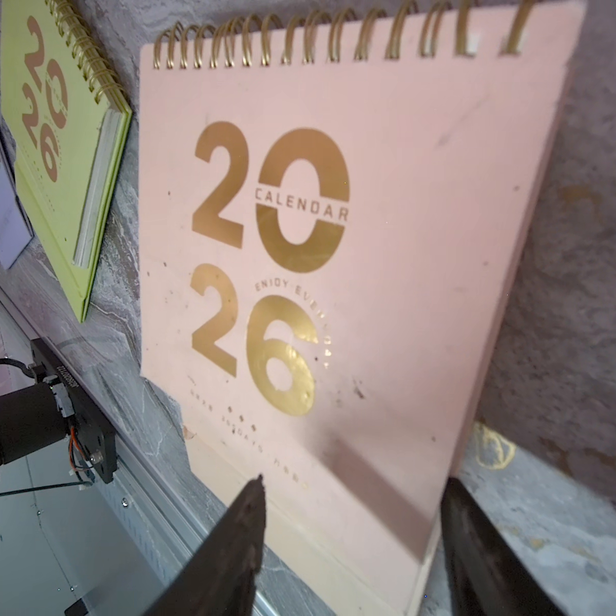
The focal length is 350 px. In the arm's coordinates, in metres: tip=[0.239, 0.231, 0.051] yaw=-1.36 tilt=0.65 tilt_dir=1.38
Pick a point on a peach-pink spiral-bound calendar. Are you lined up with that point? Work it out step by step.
Peach-pink spiral-bound calendar: pixel (345, 142)
Going straight down, the gripper lands at: (366, 481)
Offset right in the picture ≈ -0.009 m
Offset up in the picture ≈ 0.088 m
Picture right, in the arm's axes = (cos(yaw), sin(yaw)) = (cos(-1.36), sin(-1.36)) = (0.209, -0.978)
Picture up, in the arm's axes = (-sin(yaw), cos(yaw)) = (0.978, 0.209)
Move = offset right × picture right + offset up × picture up = -0.009 × (0.209, -0.978) + 0.088 × (0.978, 0.209) = (0.084, 0.027) m
Goal = tip + move = (0.239, 0.231) + (0.084, 0.027) = (0.323, 0.258) m
Distance to move = √(0.084² + 0.027²) = 0.088 m
Lined up (within 0.02 m)? 0.088 ≥ 0.02, so no
